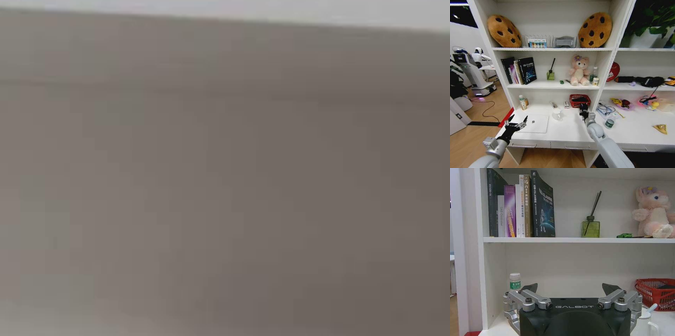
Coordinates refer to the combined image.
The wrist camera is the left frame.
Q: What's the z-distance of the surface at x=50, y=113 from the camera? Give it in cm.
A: 48.4 cm, roughly.
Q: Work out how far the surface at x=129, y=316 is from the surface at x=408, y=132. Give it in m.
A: ~0.259 m
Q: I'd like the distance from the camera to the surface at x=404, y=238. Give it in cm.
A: Its depth is about 45.2 cm.
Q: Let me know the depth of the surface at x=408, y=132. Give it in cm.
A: The depth is 44.9 cm.
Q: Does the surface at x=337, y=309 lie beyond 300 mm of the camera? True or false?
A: True
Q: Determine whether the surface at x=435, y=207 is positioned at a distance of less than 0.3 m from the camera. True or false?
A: False
